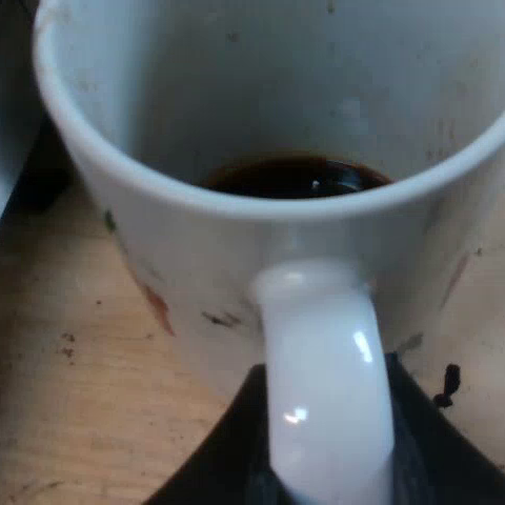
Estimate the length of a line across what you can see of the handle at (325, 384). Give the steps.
Real size ≈ 1.7 cm
Endpoints: (266, 390), (387, 379)
Apparent size = √((387 - 266)² + (390 - 379)²) = 121 px
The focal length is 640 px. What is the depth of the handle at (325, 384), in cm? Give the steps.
Depth = focal length · real size / apparent size = 640 · 1.7 / 121 = 9.0 cm
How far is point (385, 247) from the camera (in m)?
0.100
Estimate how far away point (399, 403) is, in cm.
8.9
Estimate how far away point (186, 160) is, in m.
0.166
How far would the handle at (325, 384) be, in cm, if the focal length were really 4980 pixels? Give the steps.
Depth = focal length · real size / apparent size = 4980 · 1.7 / 121 = 70.0 cm
